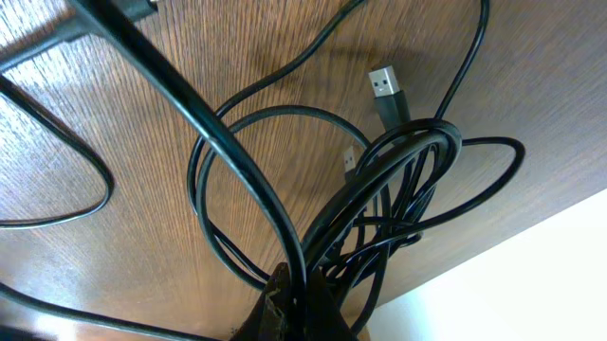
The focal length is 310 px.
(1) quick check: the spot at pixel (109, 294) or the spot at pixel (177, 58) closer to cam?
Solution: spot at pixel (177, 58)
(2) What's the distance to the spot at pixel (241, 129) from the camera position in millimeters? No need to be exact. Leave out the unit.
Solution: 157
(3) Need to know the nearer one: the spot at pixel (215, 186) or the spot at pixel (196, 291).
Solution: spot at pixel (215, 186)
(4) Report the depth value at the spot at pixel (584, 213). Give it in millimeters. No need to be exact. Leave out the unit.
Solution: 402
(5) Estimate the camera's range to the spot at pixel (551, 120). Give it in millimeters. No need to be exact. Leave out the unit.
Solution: 220
